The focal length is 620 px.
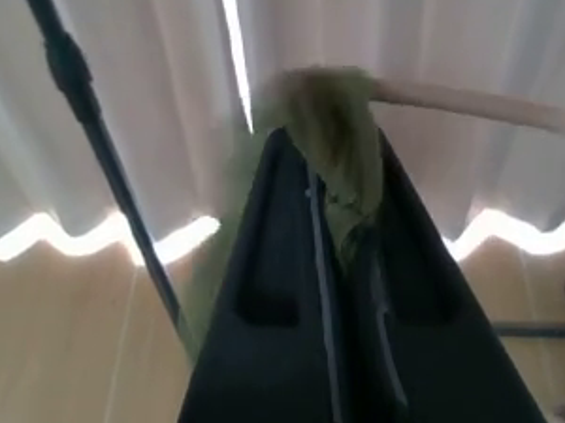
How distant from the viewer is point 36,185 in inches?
46.90

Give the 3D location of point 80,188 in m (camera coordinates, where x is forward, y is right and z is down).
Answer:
(1.196, -0.400, -0.046)

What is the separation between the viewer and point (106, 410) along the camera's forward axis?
1.15 metres

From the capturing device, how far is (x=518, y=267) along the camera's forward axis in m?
1.24

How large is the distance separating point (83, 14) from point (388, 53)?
43.2 cm

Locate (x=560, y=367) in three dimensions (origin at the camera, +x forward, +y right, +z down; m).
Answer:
(1.133, 0.507, 0.284)

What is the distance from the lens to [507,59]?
86.3 cm

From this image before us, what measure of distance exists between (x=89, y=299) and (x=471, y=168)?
0.80 meters

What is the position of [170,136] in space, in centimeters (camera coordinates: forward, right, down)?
(103.8, -19.3, -13.1)

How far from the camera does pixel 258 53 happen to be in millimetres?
873

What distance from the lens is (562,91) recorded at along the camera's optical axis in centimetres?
90.8

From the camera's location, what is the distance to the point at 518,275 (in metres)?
1.23

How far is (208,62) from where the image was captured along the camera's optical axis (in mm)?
896

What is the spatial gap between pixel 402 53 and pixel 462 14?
3.94 inches

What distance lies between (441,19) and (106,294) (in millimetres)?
853

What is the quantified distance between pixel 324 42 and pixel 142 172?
455 mm

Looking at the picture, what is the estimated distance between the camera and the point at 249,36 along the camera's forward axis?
845 millimetres

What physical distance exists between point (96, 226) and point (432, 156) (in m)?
0.72
